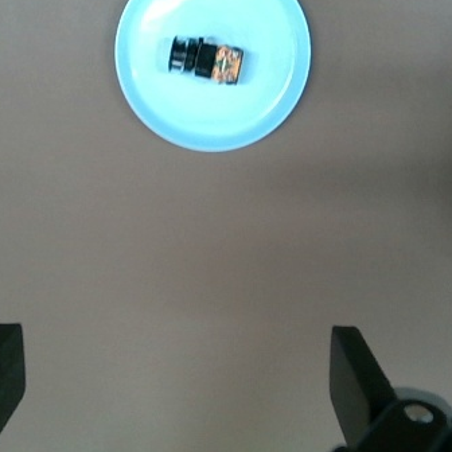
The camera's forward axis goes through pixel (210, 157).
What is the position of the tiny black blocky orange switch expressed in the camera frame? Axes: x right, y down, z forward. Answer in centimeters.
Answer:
-0.2, -9.1, 48.4
